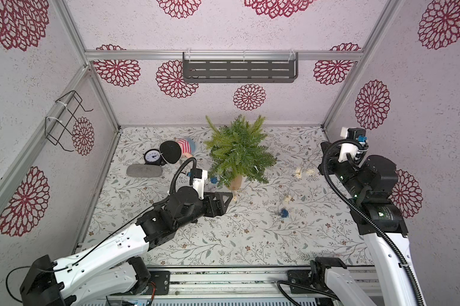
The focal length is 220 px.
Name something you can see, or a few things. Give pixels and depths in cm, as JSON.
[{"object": "grey fabric glasses case", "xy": [138, 170], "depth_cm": 101.8}, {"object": "black alarm clock", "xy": [151, 156], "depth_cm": 107.2}, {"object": "small green christmas tree", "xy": [238, 151], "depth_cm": 74.9}]
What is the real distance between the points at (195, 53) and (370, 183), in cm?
77.6
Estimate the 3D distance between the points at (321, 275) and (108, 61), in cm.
115.0
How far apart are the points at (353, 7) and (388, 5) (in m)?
0.115
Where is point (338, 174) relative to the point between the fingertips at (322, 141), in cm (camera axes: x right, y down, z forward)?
-0.6, 8.9, -9.3
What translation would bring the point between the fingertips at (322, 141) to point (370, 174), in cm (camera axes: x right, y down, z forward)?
0.6, 7.6, -19.2
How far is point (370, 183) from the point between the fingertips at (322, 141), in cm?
21.0
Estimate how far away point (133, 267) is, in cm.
64.8
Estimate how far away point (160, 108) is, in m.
1.198
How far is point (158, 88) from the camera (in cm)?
108.9
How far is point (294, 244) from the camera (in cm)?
84.2
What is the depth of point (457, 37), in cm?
60.9
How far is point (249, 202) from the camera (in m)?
0.951
